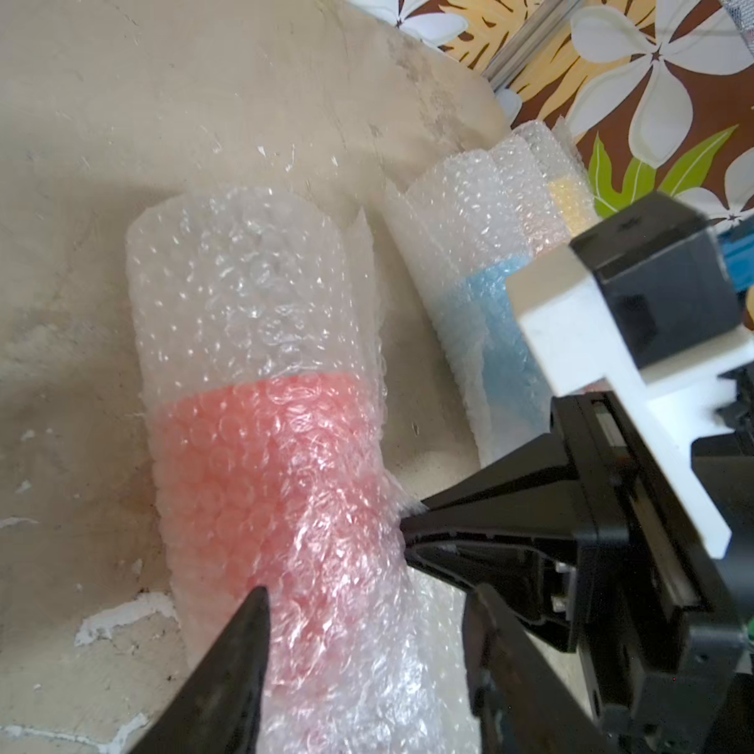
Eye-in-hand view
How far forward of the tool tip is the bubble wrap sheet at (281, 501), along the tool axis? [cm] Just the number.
4.8
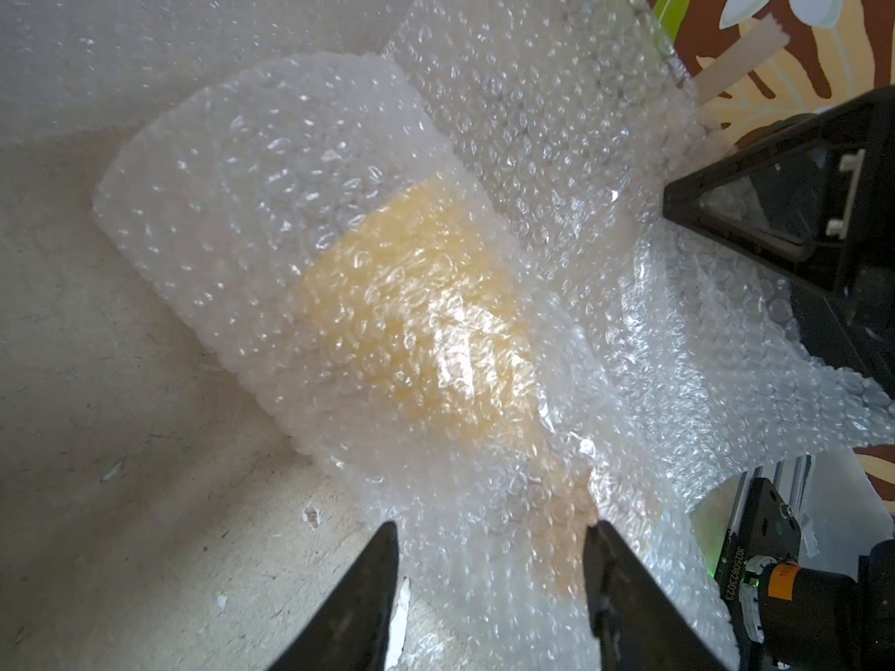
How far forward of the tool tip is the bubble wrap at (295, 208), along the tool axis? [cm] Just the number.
5.0
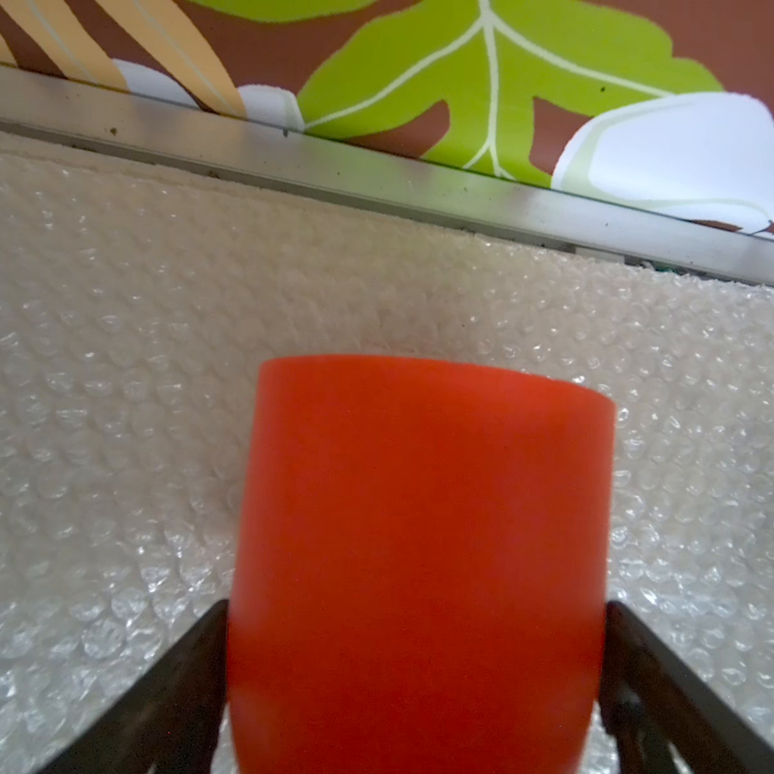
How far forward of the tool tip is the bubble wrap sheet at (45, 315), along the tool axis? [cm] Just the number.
6.5
